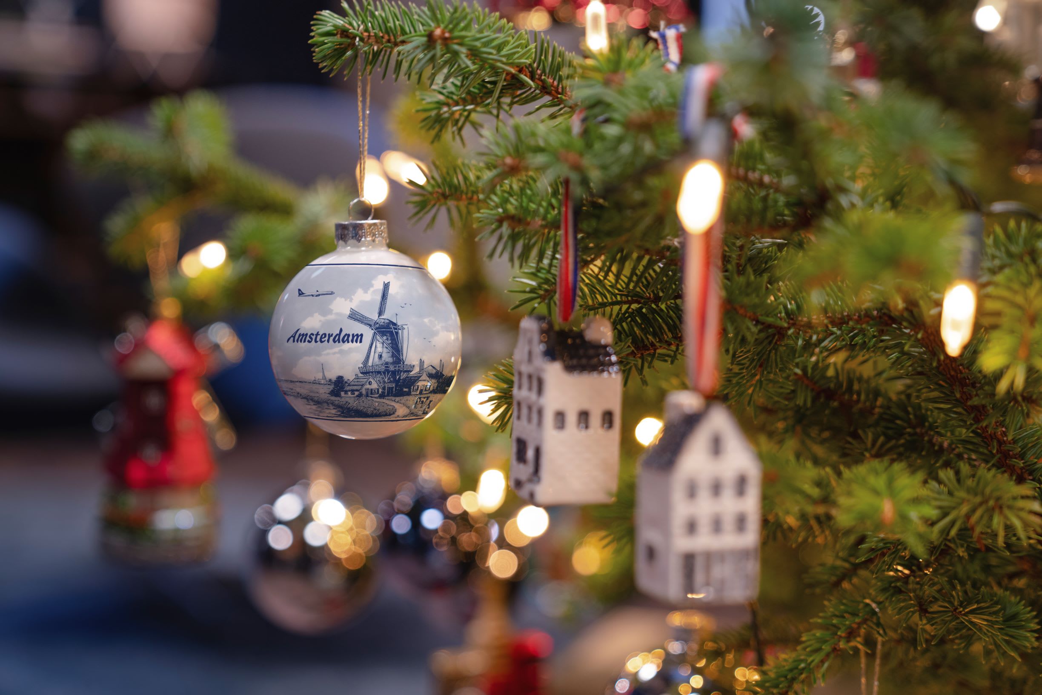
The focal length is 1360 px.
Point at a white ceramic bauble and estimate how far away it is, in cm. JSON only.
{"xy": [364, 337], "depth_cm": 46.1}
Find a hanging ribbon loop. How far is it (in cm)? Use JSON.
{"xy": [570, 238], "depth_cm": 42.4}
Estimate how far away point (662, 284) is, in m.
0.473
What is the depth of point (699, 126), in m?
0.383
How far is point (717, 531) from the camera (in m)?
0.394
